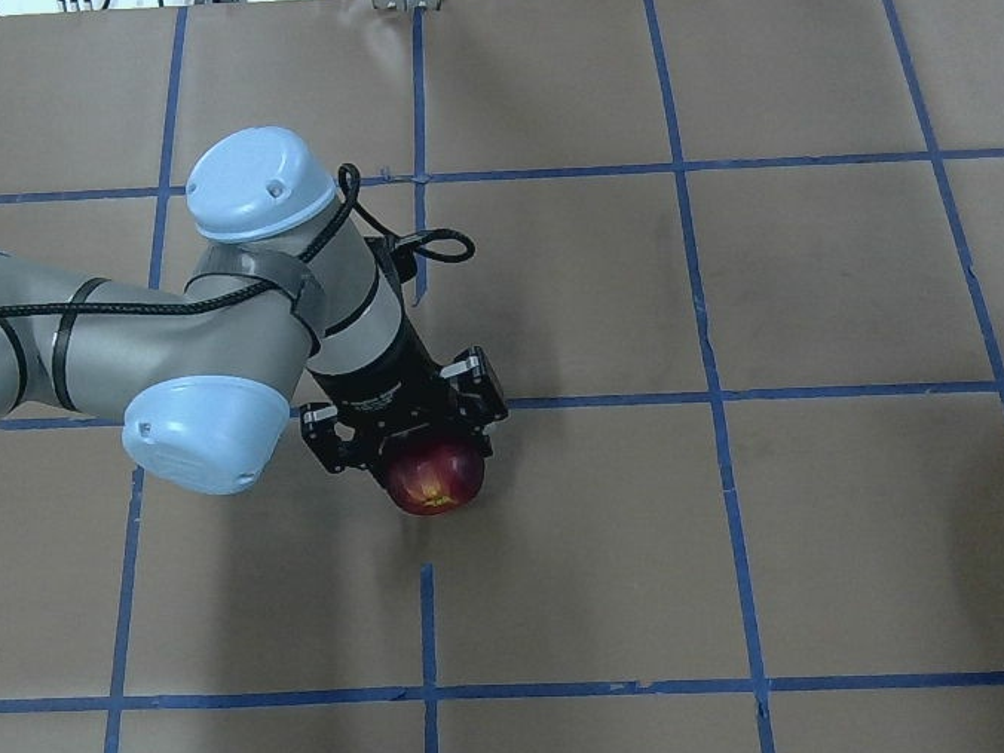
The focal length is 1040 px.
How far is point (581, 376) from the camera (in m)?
0.893
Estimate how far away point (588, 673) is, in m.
0.787
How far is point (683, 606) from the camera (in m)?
0.801
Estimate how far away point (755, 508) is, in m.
0.835
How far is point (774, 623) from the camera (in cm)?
79.6
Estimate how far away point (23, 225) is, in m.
0.987
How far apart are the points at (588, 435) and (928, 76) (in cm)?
50.6
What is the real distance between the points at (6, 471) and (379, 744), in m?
0.389
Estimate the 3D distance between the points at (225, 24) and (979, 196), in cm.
75.1
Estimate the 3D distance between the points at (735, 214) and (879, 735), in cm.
46.2
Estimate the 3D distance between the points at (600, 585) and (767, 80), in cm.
53.5
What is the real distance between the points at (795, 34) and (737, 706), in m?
0.668
